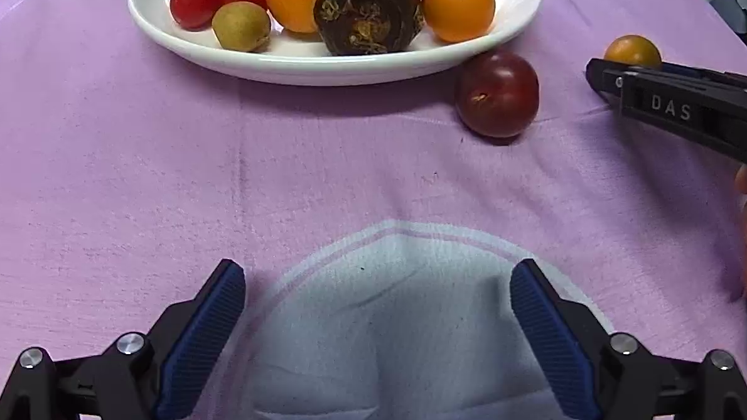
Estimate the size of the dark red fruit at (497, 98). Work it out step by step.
True span: about 3.8 cm
Edges: (497, 50), (497, 138)
Span in the image = 138 - 50 = 88 px
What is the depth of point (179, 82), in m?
0.18
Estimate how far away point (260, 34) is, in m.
0.17
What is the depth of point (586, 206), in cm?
15.4
